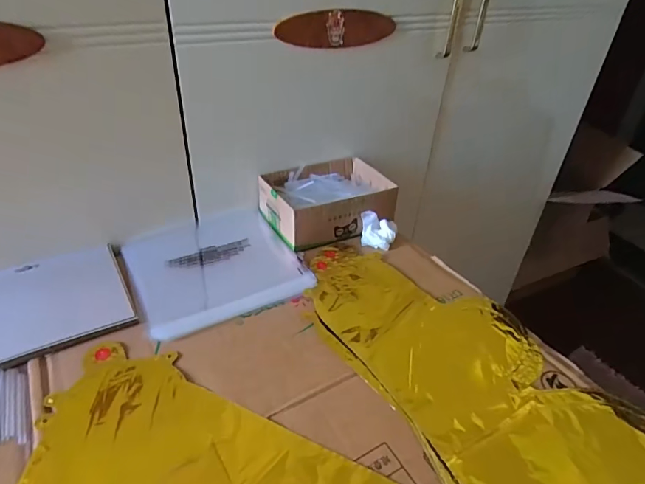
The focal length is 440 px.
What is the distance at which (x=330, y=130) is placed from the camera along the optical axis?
2.636 feet

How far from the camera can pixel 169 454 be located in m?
0.383

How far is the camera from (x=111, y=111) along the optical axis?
618 mm

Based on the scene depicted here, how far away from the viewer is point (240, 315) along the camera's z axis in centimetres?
53.3

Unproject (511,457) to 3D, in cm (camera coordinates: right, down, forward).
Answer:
(17.6, 20.0, 40.8)

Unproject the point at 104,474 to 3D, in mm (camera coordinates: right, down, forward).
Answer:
(-184, 196, 369)

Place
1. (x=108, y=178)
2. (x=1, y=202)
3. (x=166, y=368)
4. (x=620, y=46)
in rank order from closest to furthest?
(x=166, y=368) → (x=1, y=202) → (x=108, y=178) → (x=620, y=46)

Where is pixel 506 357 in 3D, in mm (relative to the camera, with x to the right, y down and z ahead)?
(211, 133, 502)

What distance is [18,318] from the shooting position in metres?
0.559

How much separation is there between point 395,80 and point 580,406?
0.563 m

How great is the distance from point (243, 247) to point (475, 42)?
53.5 centimetres

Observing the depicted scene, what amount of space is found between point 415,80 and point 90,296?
2.038ft

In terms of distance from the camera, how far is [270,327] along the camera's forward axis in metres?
0.518

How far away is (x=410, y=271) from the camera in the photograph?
24.46 inches

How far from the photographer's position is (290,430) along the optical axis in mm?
410

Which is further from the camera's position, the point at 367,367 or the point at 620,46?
the point at 620,46

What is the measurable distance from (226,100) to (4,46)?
1.153 feet

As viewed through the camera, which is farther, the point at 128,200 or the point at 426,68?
the point at 426,68

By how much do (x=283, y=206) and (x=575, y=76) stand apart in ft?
3.116

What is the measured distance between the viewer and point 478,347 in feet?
1.677

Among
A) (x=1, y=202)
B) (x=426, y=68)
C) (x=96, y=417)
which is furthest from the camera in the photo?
(x=426, y=68)

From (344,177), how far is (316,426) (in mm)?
444

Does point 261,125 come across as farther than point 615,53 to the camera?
No
